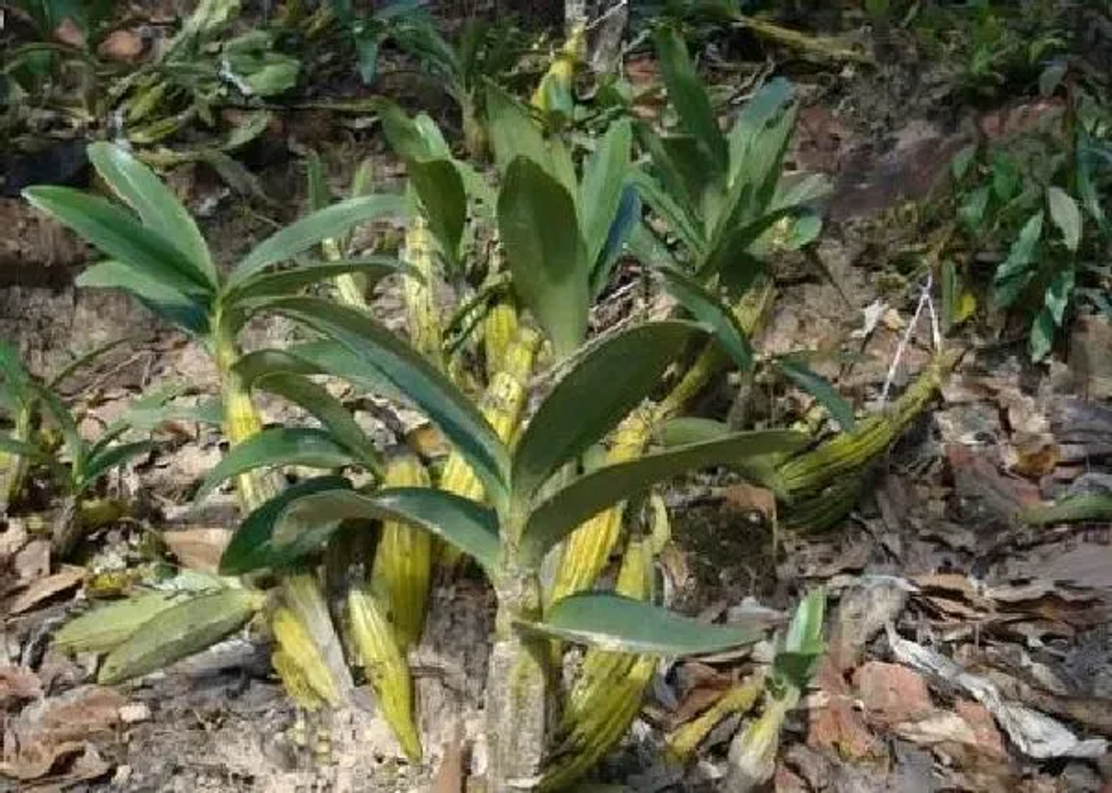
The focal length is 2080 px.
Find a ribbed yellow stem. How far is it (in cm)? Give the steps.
Pixel: (497, 415)
Endpoints: (443, 562), (532, 328)
Apparent span = √((532 - 443)² + (562 - 328)²) = 250 px
Physical span ≈ 12.9 cm
Distance = focal length × physical span / apparent span = 2080 × 12.9 / 250 = 107.3 cm
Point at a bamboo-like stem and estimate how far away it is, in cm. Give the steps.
Pixel: (634, 443)
Endpoints: (549, 599), (760, 284)
Apparent span = √((760 - 549)² + (599 - 284)²) = 379 px
Physical span ≈ 20.5 cm
Distance = focal length × physical span / apparent span = 2080 × 20.5 / 379 = 112.5 cm
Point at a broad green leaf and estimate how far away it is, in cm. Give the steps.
Pixel: (651, 475)
Endpoints: (525, 530), (803, 434)
Apparent span = √((803 - 525)² + (530 - 434)²) = 294 px
Physical span ≈ 12.0 cm
Distance = focal length × physical span / apparent span = 2080 × 12.0 / 294 = 84.9 cm
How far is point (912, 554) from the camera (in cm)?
129.0
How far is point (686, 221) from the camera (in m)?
1.287
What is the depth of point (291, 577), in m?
1.046
